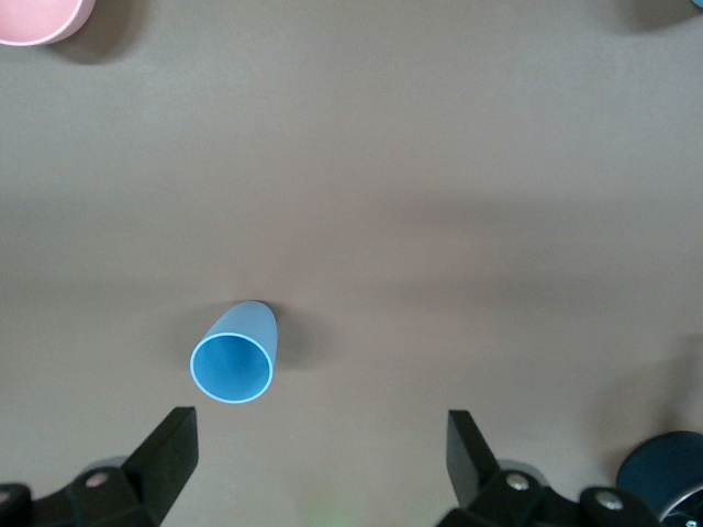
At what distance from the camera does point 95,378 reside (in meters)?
0.524

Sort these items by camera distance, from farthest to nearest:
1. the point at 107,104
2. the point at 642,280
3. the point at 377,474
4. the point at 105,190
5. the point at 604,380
the point at 377,474, the point at 604,380, the point at 642,280, the point at 105,190, the point at 107,104

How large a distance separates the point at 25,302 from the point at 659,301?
753 millimetres

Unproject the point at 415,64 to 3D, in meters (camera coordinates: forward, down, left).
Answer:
(0.419, -0.199, -0.061)

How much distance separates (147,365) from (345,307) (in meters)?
0.255

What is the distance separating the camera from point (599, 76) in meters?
0.428

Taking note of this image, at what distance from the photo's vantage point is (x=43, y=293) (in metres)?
0.486

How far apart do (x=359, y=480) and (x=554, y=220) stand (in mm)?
428

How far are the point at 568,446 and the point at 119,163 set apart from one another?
66.3 centimetres

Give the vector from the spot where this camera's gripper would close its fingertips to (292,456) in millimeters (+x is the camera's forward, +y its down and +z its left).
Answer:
(408, 199, 72)

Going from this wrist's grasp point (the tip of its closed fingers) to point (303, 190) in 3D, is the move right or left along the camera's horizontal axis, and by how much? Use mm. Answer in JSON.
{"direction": "left", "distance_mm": 43}

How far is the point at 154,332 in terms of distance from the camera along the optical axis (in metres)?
0.506

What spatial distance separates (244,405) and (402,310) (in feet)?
0.782

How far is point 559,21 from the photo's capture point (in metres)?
0.410

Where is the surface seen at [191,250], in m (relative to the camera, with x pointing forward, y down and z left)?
(0.474, -0.016, 0.182)

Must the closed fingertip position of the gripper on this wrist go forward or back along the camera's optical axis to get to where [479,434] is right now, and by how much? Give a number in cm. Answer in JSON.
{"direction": "back", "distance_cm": 3.4}

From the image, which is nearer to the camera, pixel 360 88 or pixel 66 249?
pixel 360 88

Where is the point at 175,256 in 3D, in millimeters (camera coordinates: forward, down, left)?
(476, -10, 201)

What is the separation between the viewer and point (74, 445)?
0.556 meters

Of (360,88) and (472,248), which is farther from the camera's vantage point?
(472,248)

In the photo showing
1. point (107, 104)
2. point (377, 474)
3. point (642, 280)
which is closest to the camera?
point (107, 104)

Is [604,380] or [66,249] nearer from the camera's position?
[66,249]

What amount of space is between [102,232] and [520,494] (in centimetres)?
49.1

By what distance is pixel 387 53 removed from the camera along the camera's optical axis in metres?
0.415

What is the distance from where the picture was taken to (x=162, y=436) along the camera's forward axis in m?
0.127

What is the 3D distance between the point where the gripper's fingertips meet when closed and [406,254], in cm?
33.5

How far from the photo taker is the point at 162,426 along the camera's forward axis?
0.133 m
